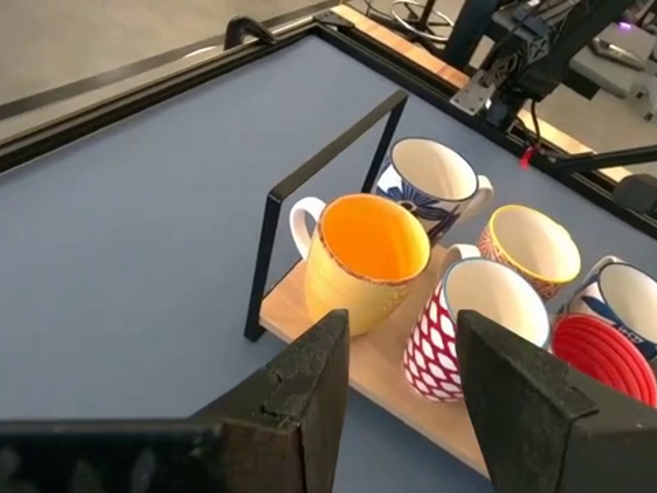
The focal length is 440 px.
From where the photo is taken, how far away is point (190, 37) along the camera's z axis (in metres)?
2.26

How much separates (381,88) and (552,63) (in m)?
0.27

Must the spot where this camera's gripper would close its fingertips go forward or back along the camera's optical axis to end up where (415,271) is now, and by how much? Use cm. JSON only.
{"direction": "forward", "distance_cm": 20.8}

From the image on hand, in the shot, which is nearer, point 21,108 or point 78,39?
point 21,108

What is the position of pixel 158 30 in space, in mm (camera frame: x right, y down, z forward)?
(-820, -1046, 2218)

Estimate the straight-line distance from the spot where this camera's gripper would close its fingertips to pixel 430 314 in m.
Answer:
0.22

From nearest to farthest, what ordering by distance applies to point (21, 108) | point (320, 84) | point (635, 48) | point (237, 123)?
point (237, 123), point (320, 84), point (635, 48), point (21, 108)

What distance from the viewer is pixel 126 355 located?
1.225 feet

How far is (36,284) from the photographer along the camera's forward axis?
39.2 cm

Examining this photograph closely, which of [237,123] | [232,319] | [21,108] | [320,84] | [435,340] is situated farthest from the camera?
[21,108]

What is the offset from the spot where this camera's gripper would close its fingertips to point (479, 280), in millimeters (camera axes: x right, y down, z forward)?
(95, 5, 217)

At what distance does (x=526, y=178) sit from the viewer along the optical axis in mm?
718

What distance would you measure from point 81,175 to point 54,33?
195.7 centimetres

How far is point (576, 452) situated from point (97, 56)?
233.9cm

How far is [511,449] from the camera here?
7.4cm

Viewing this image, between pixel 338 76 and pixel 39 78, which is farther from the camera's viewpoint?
pixel 39 78

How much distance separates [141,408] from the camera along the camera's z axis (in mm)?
351

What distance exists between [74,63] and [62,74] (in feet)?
0.30

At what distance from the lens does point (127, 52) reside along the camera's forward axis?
205.8 centimetres

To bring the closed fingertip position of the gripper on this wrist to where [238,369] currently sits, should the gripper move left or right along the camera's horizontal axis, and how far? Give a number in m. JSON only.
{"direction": "left", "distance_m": 0.096}

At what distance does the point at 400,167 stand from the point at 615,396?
327 mm

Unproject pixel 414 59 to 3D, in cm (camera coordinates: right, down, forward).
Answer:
(16.9, -36.7, 86.0)

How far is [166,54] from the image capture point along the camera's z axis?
83.66 inches

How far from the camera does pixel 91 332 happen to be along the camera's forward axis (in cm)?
37.9

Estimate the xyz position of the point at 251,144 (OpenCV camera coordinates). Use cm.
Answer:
(-9.7, -13.0, 57.6)

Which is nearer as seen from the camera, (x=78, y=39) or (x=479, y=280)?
(x=479, y=280)

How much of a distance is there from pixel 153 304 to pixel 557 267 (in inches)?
13.92
